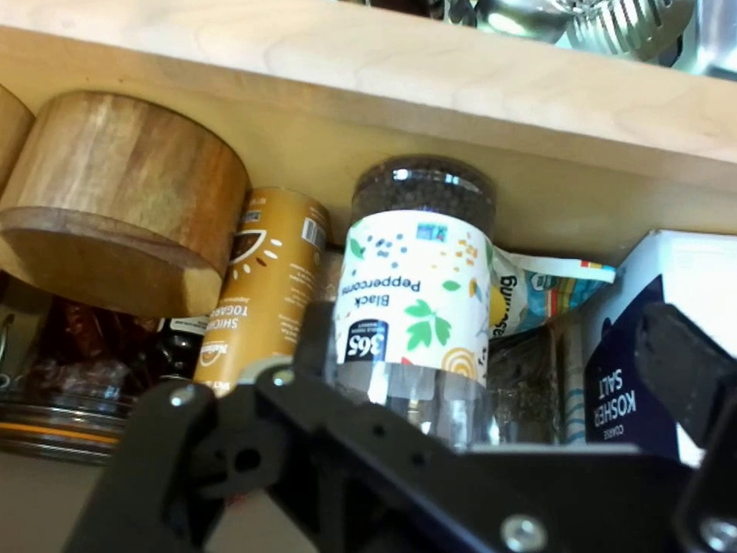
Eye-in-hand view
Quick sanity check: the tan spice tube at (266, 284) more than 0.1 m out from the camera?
Yes
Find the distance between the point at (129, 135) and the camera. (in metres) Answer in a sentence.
In camera coordinates, the point at (129, 135) has a depth of 0.224 m.
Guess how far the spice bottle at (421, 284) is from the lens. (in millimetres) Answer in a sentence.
The camera is separated from the spice bottle at (421, 284) by 216 mm.
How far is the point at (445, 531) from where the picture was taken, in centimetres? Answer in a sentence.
The range from the camera to the point at (445, 531) is 7.2 cm.
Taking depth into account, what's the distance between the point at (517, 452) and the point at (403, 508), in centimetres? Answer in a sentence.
The distance separating the point at (517, 452) and the point at (403, 508) is roughly 2.7 cm.
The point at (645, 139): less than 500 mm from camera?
Yes
